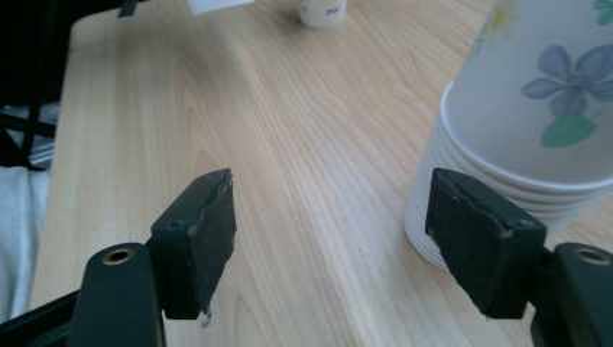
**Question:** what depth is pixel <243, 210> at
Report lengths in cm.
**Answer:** 22.5 cm

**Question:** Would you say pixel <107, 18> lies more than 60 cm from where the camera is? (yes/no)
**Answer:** no

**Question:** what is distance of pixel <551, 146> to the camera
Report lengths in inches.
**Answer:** 3.9 in

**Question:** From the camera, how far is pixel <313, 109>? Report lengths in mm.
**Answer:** 282 mm

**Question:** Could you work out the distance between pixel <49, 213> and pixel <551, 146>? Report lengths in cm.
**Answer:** 30.9 cm

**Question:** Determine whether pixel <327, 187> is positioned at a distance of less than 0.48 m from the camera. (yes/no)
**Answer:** yes

